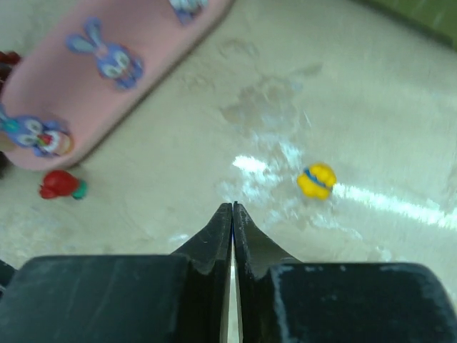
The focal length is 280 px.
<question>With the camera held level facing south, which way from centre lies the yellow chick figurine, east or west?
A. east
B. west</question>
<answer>B</answer>
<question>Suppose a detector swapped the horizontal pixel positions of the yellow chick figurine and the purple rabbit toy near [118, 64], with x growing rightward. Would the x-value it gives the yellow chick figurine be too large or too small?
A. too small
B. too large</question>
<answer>A</answer>
